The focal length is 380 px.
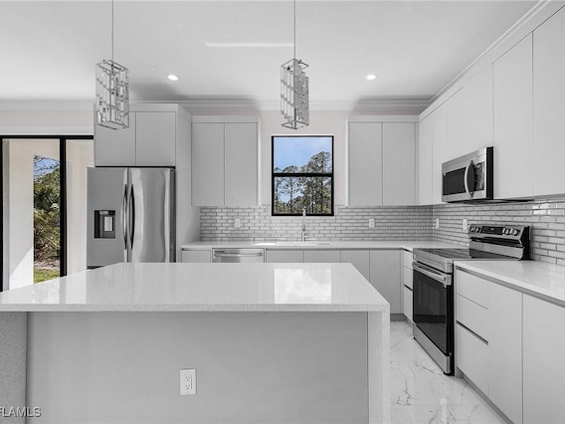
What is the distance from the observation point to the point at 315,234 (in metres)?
4.86

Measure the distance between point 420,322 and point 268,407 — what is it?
2091 millimetres

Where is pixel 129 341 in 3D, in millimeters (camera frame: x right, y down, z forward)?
(-726, 618, 1846)

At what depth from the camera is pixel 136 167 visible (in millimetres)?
4088

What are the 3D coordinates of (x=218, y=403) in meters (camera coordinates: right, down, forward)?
(-0.30, 0.91, 1.83)

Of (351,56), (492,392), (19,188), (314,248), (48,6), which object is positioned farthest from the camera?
(19,188)

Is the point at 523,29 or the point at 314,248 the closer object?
the point at 523,29

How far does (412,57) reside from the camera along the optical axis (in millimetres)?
3383

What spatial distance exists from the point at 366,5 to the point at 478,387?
8.60 feet

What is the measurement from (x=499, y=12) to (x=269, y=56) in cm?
179

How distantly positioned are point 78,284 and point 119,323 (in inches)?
11.5

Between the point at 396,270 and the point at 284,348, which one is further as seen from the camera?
the point at 396,270

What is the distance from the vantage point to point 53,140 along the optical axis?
197 inches

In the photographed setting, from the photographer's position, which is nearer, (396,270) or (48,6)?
(48,6)

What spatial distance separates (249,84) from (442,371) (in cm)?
327

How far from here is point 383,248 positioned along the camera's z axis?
4.17 metres

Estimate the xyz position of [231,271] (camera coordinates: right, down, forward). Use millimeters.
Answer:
(-301, 348, 2269)

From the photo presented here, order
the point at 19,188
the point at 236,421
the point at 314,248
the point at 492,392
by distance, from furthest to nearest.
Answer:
1. the point at 19,188
2. the point at 314,248
3. the point at 492,392
4. the point at 236,421

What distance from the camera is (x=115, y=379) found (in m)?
1.83

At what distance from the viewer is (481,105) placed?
2.87 m

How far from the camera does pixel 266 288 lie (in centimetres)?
177

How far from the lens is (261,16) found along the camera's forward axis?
2.73 metres

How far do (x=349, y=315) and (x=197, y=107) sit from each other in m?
3.77
